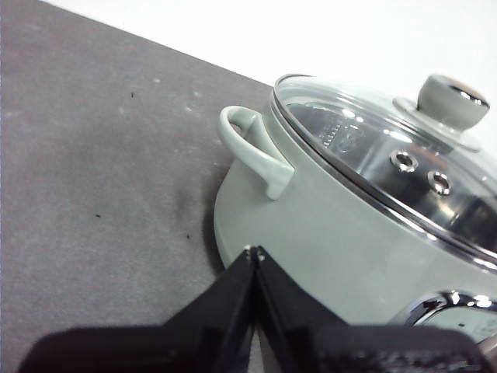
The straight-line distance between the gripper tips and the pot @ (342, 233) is 71 millimetres.
